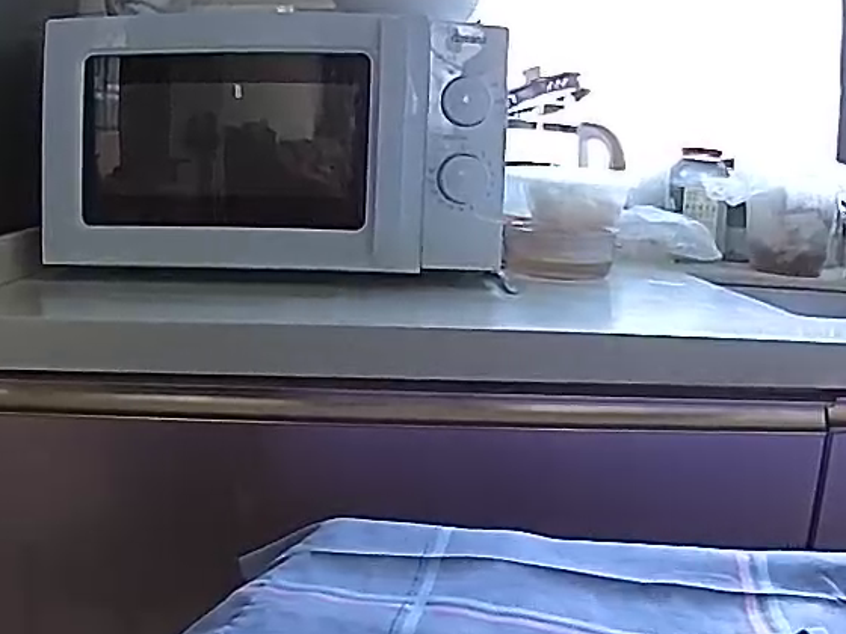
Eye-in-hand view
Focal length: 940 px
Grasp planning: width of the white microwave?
23.8 cm
